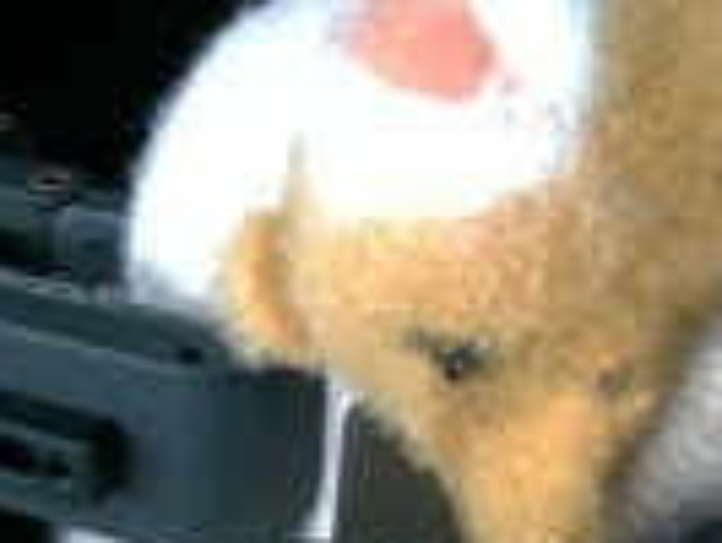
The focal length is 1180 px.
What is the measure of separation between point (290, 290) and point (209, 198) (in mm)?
22

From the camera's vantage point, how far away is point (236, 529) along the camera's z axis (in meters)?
0.121

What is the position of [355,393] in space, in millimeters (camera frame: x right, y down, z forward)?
(0, 12, 117)

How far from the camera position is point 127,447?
11.9 centimetres

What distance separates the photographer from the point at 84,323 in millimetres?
121

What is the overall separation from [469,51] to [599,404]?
26mm

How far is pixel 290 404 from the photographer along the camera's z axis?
4.75 inches

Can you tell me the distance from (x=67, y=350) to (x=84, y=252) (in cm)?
3.7

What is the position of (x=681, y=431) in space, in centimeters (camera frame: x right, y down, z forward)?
(2.4, 1.2, 8.6)

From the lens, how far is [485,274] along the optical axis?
0.263ft

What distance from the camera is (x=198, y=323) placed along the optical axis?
0.128m

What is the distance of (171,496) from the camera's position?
0.390 feet

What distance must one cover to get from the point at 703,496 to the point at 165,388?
52 mm

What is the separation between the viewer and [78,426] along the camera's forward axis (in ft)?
0.384

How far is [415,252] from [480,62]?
14 mm

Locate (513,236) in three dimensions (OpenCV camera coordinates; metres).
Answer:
(0.010, -0.002, 0.080)

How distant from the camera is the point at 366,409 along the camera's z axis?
0.391 feet

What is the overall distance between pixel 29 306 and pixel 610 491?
6.5cm
